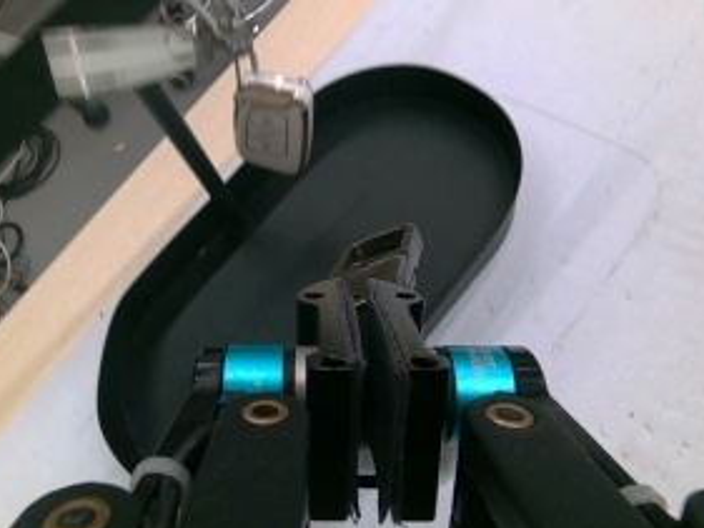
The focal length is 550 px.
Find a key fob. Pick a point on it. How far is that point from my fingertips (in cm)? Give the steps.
Where the fingertips would meet: at (349, 336), depth ≈ 11.4 cm
Key fob: at (274, 96), depth ≈ 24.8 cm
Forward = object depth − fingertip depth = 24.8 − 11.4 = 13.4 cm
Right of the fingertips ≈ -2.3 cm
Down from the fingertips ≈ -10.1 cm
Total distance = √(forward² + right² + down²) = √(13.4² + (-2.3)² + (-10.1)²) = 16.9 cm
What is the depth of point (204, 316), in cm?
34.3
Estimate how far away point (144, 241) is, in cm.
39.8
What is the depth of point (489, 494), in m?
0.065
